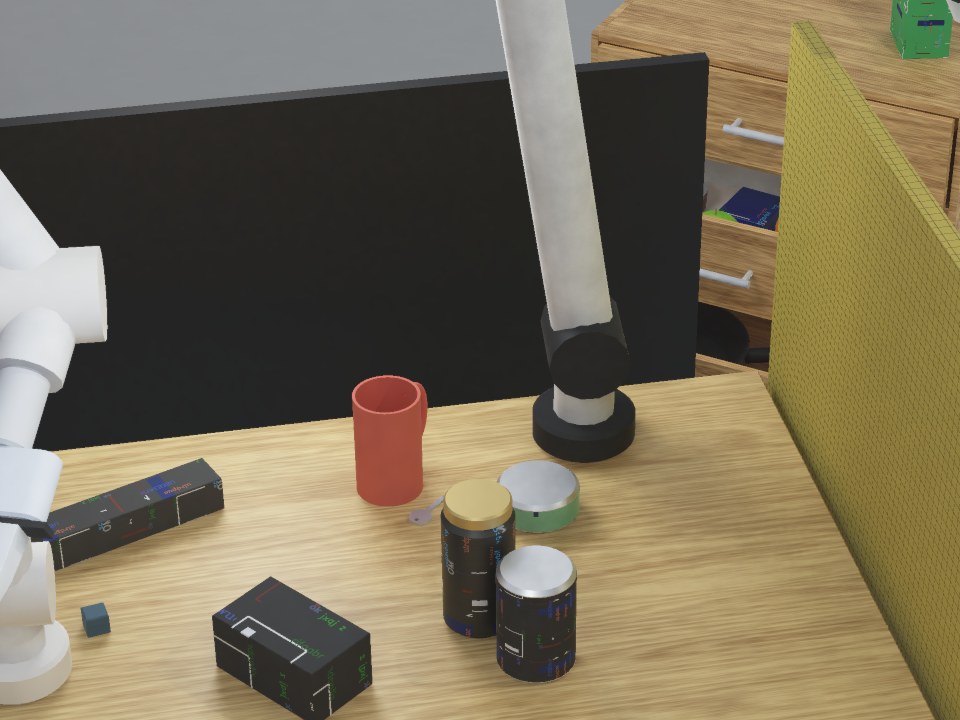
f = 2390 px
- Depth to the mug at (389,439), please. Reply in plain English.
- Maybe 239 cm.
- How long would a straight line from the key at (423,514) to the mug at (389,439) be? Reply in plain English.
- Straight line: 9 cm.
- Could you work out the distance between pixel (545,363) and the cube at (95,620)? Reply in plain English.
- roughly 84 cm
